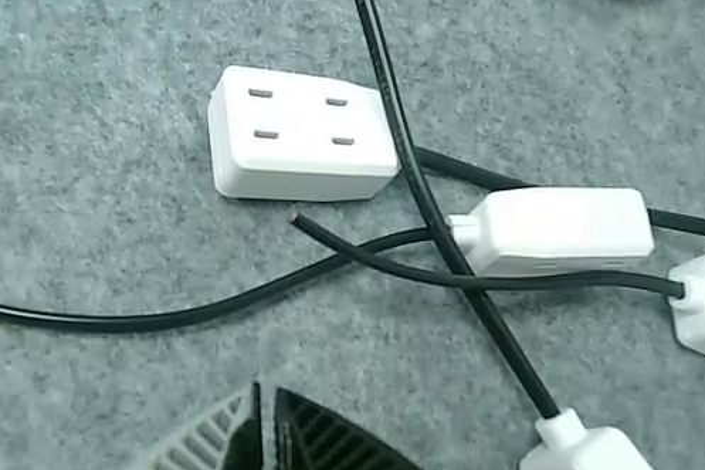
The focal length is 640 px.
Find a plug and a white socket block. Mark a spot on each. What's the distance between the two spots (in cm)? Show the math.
Plug: pixel (292, 137), depth ≈ 16.0 cm
White socket block: pixel (525, 232), depth ≈ 16.7 cm
Difference in the image plane ≈ 6.5 cm
Depth difference = 16.7 − 16.0 = 0.7 cm
Distance = √(difference in the image plane² + depth difference²) = √(6.5² + 0.7²) = 6.5 cm
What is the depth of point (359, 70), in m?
0.200
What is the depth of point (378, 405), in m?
0.168
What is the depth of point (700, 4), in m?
0.266
